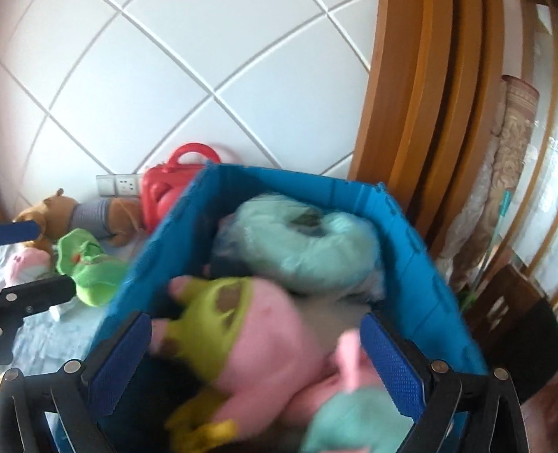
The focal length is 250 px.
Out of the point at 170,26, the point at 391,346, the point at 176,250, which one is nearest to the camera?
the point at 391,346

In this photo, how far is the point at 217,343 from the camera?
8.65 inches

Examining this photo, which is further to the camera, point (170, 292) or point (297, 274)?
point (297, 274)

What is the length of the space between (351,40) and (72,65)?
854mm

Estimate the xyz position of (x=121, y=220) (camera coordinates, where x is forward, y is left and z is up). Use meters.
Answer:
(0.650, 0.465, 0.022)

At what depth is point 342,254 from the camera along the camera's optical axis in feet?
1.210

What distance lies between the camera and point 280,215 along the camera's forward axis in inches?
17.33

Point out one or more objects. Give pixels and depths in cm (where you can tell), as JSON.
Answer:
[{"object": "teal ring cushion", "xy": [303, 241]}, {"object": "pink plush toy", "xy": [274, 344], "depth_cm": 22.9}]

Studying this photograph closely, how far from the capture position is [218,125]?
687 mm

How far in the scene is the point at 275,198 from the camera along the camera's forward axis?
19.55 inches

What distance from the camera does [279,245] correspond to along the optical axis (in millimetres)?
373

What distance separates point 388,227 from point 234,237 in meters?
0.301

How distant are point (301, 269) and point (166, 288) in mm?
185

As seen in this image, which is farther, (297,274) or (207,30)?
(207,30)

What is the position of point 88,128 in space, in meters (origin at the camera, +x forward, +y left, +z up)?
(0.599, 0.602, 0.327)

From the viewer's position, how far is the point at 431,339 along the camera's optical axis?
27.2 centimetres

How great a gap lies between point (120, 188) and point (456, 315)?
929mm

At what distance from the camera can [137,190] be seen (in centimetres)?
74.5
